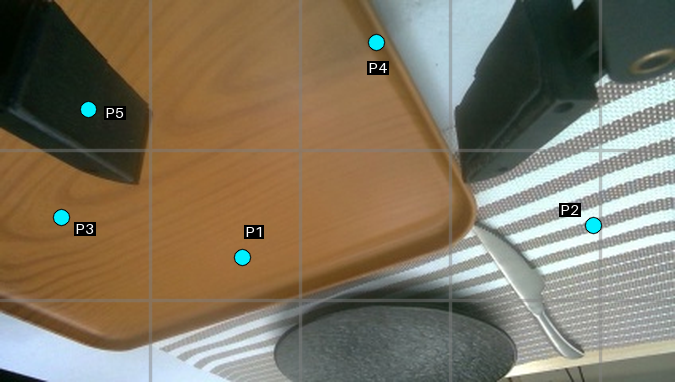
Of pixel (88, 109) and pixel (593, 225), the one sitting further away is pixel (593, 225).
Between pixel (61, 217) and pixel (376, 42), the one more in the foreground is pixel (376, 42).
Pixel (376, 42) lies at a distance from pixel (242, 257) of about 6.5 inches.
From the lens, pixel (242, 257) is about 9.4 inches away.
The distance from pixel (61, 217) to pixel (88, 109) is 7.7 inches.
